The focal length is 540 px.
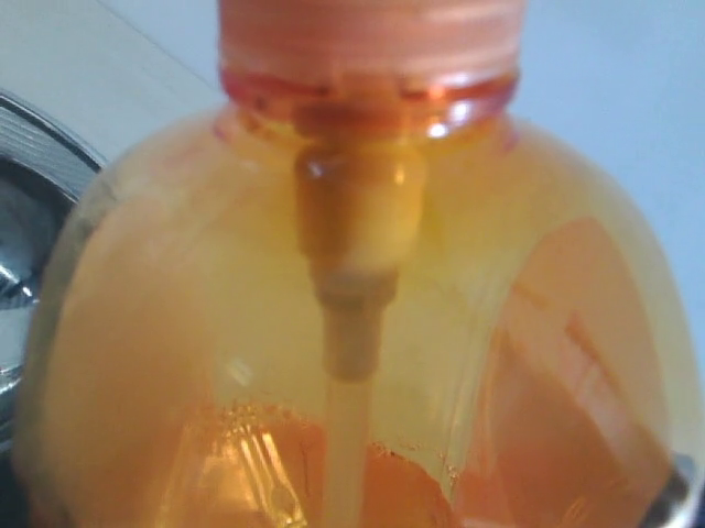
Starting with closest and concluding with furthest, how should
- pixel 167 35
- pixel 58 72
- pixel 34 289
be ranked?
pixel 34 289 < pixel 58 72 < pixel 167 35

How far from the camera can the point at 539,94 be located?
17.39 inches

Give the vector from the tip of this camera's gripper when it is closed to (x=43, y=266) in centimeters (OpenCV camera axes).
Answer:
(-12.1, -2.1, 9.7)

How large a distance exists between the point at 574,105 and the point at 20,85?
404 mm

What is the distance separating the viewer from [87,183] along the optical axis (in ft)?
0.77

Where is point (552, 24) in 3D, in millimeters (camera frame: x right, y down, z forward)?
(154, -165, 419)

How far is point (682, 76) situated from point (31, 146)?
42.7 centimetres

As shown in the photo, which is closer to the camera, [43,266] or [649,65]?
[43,266]

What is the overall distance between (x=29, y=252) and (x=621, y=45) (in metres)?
0.41

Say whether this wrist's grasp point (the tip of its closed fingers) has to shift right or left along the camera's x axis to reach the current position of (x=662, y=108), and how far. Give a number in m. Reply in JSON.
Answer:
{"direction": "right", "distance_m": 0.238}

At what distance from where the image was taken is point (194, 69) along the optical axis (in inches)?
20.54

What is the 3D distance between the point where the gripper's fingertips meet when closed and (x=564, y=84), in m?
0.39

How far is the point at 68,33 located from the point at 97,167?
0.27m

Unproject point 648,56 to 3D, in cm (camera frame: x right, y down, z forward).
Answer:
(22.1, -13.7, 40.8)

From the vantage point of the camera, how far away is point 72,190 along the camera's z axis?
22.8cm

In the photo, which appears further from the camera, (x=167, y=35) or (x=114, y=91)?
(x=167, y=35)

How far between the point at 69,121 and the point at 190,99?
13.3cm

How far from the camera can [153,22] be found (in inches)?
20.26

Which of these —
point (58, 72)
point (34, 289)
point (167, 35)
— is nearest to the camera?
point (34, 289)

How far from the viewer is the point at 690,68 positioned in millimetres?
403

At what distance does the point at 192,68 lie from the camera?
0.52 meters

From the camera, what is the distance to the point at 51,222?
0.22 metres

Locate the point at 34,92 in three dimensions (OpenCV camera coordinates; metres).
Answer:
(-0.210, -0.098, 0.364)

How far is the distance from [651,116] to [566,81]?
0.07m

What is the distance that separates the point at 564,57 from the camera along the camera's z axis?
1.394 ft

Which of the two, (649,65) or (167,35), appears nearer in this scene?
(649,65)
